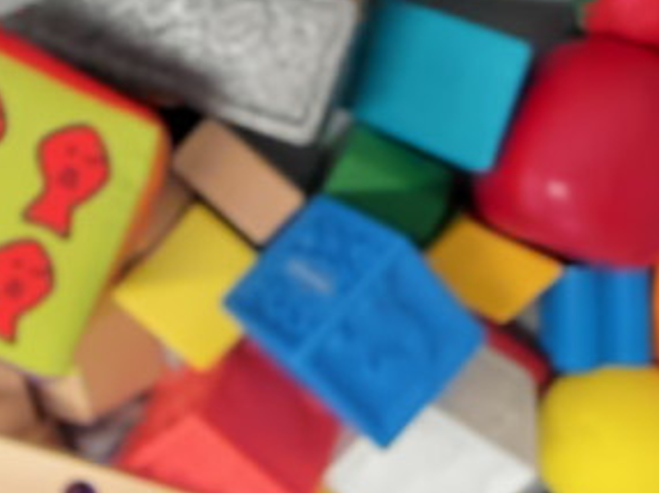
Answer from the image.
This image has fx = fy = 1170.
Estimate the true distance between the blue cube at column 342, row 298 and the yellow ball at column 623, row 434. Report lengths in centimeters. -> 12.8
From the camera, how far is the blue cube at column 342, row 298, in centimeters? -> 36.1
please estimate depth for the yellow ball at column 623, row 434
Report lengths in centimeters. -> 41.7
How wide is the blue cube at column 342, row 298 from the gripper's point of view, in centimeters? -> 7.5
